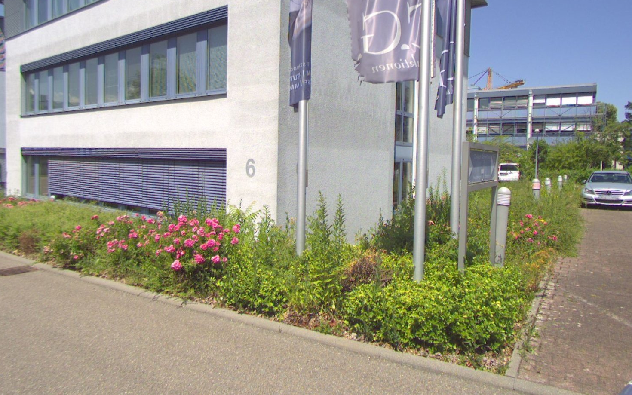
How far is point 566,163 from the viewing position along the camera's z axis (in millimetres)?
39791

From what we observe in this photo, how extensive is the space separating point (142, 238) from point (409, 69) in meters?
4.59

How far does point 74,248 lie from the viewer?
6.37m

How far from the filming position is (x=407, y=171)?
15.5 metres

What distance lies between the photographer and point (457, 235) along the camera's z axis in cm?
576

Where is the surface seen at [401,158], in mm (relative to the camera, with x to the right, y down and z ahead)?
(2825, -1255, 14257)

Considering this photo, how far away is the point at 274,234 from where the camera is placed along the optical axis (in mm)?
6755

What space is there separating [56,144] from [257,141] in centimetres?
987

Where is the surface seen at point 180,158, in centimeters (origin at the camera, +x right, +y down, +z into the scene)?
(-355, -99, 1103)

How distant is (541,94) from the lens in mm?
49341

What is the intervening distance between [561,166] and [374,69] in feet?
135

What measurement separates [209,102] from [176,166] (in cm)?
206

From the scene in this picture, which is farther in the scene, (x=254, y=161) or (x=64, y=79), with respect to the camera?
(x=64, y=79)

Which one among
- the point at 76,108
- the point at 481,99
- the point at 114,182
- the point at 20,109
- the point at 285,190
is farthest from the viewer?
the point at 481,99

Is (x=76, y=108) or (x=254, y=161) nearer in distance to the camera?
(x=254, y=161)

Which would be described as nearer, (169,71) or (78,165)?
(169,71)

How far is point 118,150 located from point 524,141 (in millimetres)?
48434

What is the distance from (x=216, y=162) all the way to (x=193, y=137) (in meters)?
0.97

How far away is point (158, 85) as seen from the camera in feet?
39.5

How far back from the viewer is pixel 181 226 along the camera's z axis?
18.3 feet

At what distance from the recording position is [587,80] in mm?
48439

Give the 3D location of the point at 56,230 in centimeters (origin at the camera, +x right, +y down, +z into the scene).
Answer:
(-438, 54, 708)

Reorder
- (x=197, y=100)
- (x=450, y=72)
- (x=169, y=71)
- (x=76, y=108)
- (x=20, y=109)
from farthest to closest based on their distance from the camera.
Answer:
(x=20, y=109), (x=76, y=108), (x=169, y=71), (x=197, y=100), (x=450, y=72)
